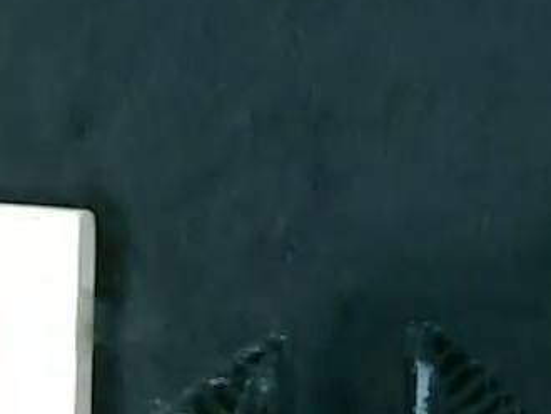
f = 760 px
real distance point [217, 251] to point [361, 269] = 1.0 inches
point [147, 74] z-depth = 5.4 inches
d(point [296, 24], point [147, 74]) = 1.1 inches
estimated depth of point [25, 117] = 5.5 inches
point [296, 24] camera range = 5.3 inches
